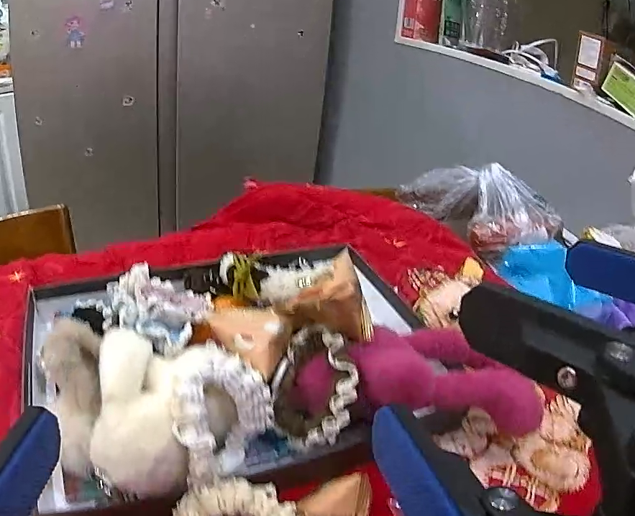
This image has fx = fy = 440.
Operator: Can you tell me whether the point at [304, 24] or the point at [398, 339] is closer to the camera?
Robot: point at [398, 339]
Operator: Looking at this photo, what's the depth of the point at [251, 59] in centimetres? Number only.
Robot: 113.6
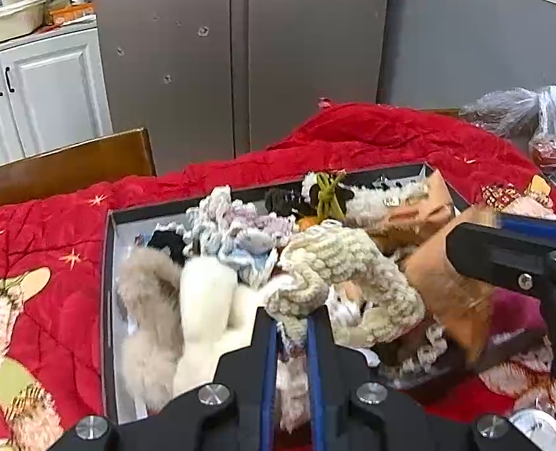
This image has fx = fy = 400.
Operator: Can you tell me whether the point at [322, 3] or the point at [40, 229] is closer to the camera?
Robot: point at [40, 229]
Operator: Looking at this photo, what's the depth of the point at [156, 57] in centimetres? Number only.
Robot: 101.9
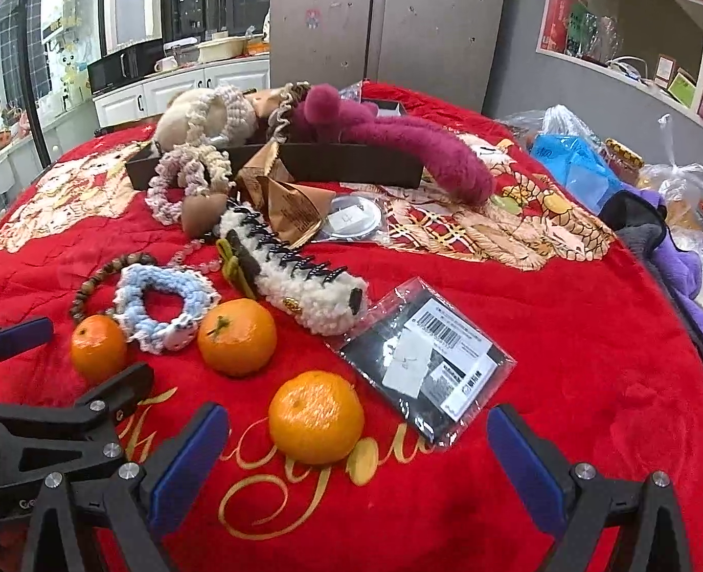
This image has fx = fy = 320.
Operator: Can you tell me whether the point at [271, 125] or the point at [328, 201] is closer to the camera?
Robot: point at [328, 201]
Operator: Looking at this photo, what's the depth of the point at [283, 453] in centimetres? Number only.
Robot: 11.9
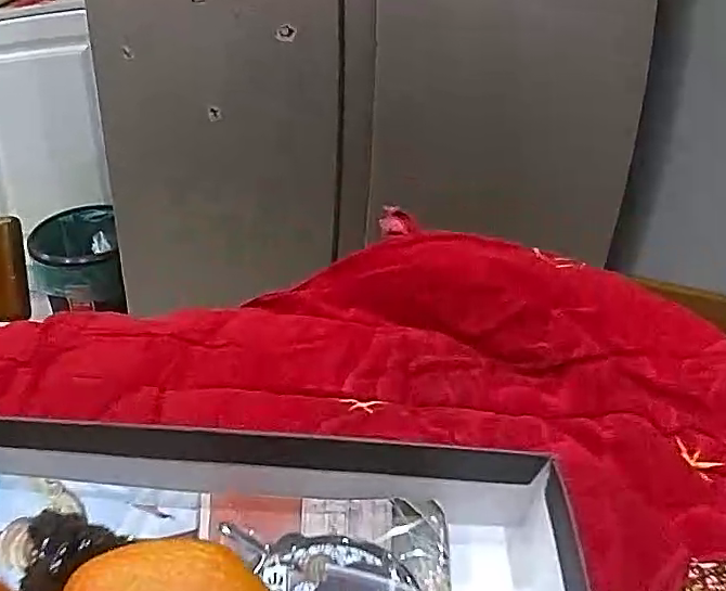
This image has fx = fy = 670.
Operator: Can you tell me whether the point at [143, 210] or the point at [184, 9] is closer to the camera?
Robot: point at [184, 9]
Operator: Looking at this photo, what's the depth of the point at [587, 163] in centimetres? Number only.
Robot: 108.5
